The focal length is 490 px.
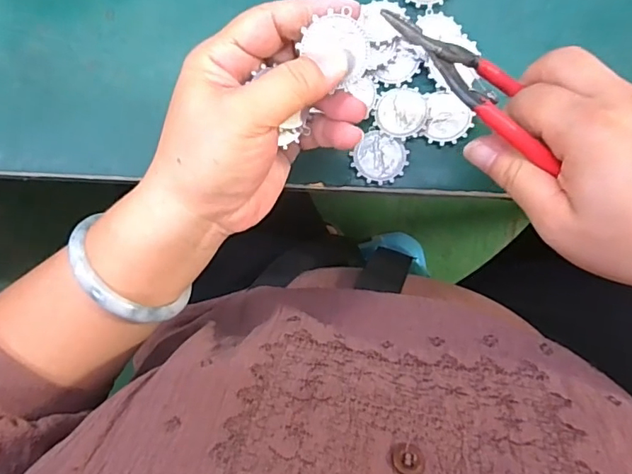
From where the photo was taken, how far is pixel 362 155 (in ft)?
0.98

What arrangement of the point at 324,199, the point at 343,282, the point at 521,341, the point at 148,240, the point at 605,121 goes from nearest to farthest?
the point at 605,121
the point at 148,240
the point at 521,341
the point at 343,282
the point at 324,199

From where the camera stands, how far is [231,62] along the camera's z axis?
0.728 feet

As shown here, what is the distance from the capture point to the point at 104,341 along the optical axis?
24.7cm

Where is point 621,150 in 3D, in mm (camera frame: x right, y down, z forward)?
(115, -33, 190)

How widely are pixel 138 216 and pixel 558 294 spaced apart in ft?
1.36

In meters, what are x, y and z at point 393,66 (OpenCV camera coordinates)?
(0.047, -0.103, 0.300)

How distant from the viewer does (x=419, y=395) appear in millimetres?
220

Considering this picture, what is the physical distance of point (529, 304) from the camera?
507 mm

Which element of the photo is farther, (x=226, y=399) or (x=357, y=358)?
(x=357, y=358)

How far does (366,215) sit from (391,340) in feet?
2.56

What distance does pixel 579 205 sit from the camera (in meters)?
0.20

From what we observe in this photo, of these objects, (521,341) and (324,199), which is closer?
(521,341)

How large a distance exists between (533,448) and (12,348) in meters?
0.24

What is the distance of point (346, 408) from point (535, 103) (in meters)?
0.15

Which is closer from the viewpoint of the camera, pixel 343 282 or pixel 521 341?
pixel 521 341

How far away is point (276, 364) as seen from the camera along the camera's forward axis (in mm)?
230

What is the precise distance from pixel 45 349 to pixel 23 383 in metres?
0.02

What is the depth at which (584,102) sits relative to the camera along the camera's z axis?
202 mm

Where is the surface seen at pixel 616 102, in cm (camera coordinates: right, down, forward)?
(11.8, -5.3, 19.9)

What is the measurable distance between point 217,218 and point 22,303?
0.11 metres

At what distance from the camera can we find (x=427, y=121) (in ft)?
0.97

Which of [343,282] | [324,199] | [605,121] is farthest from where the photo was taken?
[324,199]
